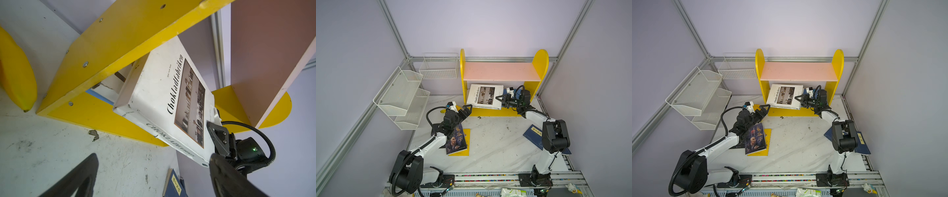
What is the forward (approach-axis) distance from the jaw tips to the large white photo-cover book at (162, 95)?

7 centimetres

To get my fingers lined up with the large white photo-cover book at (162, 95), which way and how far do I move sideways?

1 centimetre right

